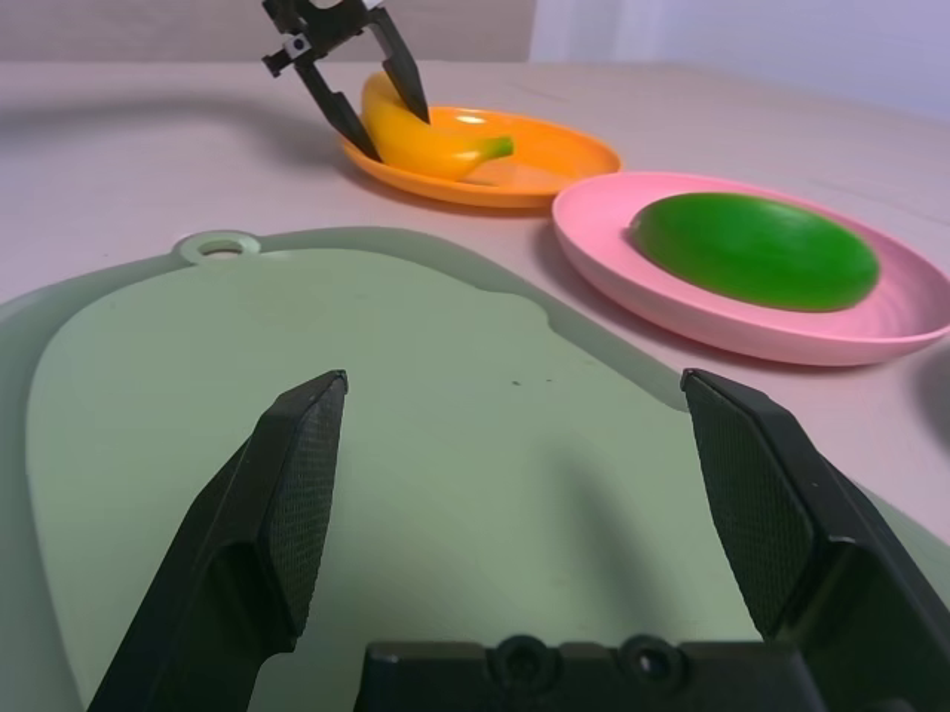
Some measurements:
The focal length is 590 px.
### If the avocado drifted to the left in the image, would it gain clearance from the banana?
no

### Going straight to the banana from the avocado, does the wrist move toward the image's right or left side?
left

